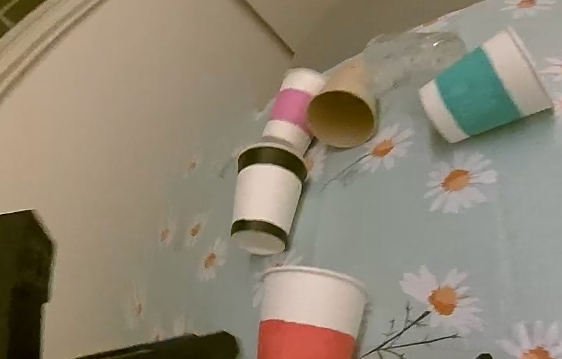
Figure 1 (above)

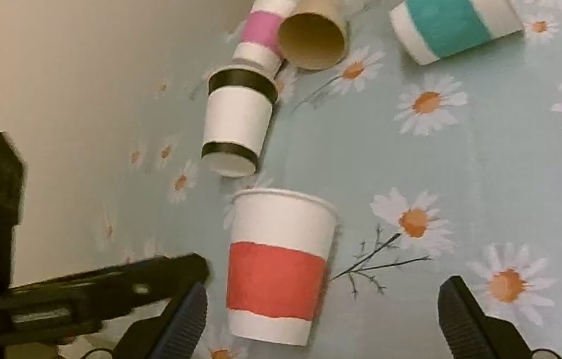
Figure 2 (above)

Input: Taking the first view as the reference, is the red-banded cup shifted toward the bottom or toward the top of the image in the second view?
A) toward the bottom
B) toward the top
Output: B) toward the top
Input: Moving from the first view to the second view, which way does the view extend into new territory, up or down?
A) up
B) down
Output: B) down
